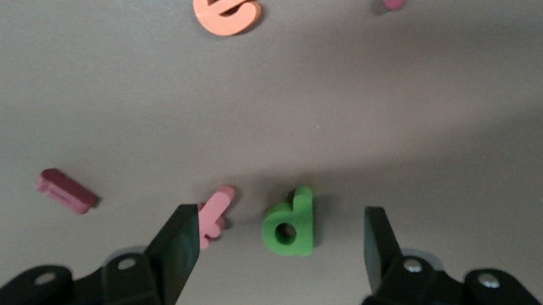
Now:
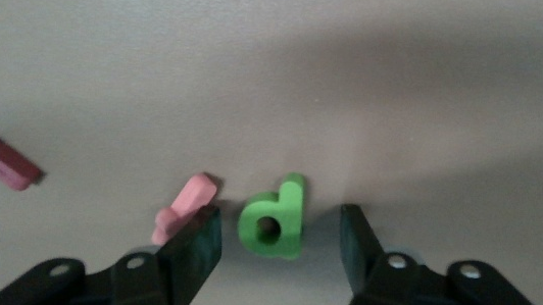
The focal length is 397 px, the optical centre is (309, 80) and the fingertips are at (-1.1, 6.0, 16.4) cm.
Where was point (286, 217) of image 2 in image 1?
[300, 222]
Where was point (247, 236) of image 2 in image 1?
[269, 239]
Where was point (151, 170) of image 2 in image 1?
[187, 189]
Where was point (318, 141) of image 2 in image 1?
[322, 159]
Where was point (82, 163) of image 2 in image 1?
[130, 188]
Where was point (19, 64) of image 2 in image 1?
[73, 112]
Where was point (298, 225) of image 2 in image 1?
[310, 228]
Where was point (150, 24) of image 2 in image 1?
[178, 75]
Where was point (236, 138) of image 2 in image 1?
[255, 161]
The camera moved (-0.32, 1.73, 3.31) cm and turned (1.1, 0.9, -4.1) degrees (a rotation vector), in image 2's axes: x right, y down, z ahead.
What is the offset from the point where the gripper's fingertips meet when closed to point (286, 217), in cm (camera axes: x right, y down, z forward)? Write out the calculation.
In image 1: (300, 222)
Lens distortion: small
Without the rotation = (300, 222) rotated by (-1.1, -0.9, 4.1) degrees = (283, 230)
Shift in y = 230 - 217 = 13 px
Pixels from centre = 230 - 80 = 150 px
Depth = (focal length * move down - pixels from centre * move ahead) / shift = (397 * 1.73 - 150 * 3.31) / 13 = (686.81 - 496.5) / 13 = 190.31 / 13 = 14.6 cm
Right of the camera = (x - centre x) * depth / focal length = (286 - 309) * 14.6 / 397 = -0.8 cm
Down from the camera = (y - centre y) * depth / focal length = (217 - 80) * 14.6 / 397 = 5.0 cm
From the fingertips = (right, down, depth) - fingertips = (-0.8, 5.0, 14.6) - (-1.1, 6.0, 16.4) = (0.3, -1.0, -1.8) cm
If I closed now, would that point be between the fingertips? maybe
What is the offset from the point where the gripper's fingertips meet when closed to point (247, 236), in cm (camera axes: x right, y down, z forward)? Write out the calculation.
In image 1: (269, 239)
Lens distortion: small
Without the rotation = (269, 239) rotated by (-1.1, -0.9, 4.1) degrees = (251, 245)
Shift in y = 245 - 236 = 9 px, too small to triangulate
Depth: about 14.9 cm
Right of the camera = (x - centre x) * depth / focal length = (247 - 309) * 14.9 / 397 = -2.3 cm
Down from the camera = (y - centre y) * depth / focal length = (236 - 80) * 14.9 / 397 = 5.9 cm
From the fingertips = (right, down, depth) - fingertips = (-2.3, 5.9, 14.9) - (-1.1, 6.0, 16.4) = (-1.2, -0.1, -1.5) cm
If I closed now, would that point be between the fingertips? yes
